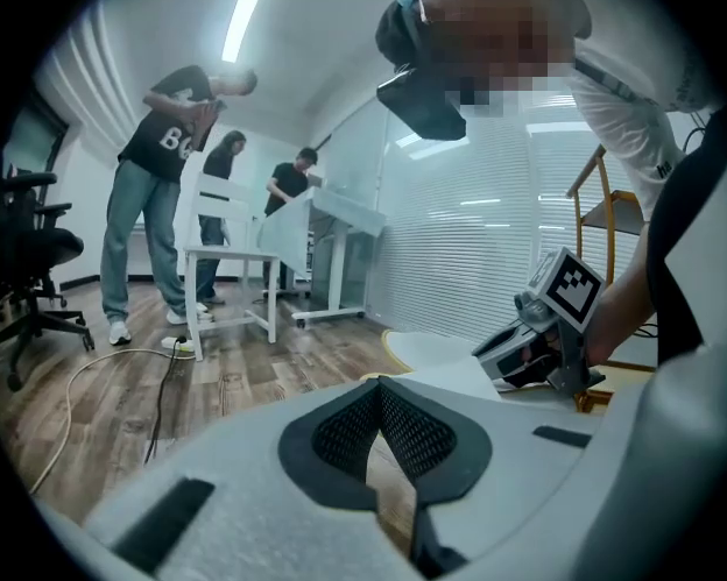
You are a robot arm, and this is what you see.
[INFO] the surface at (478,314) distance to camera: 32 inches
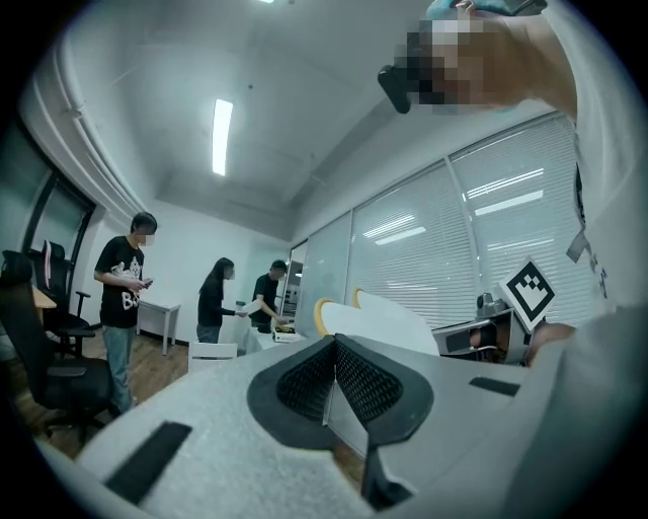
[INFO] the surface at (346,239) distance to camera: 66 inches
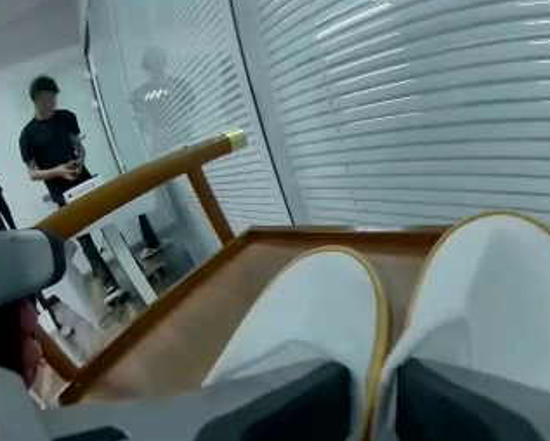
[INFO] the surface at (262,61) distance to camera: 19 inches
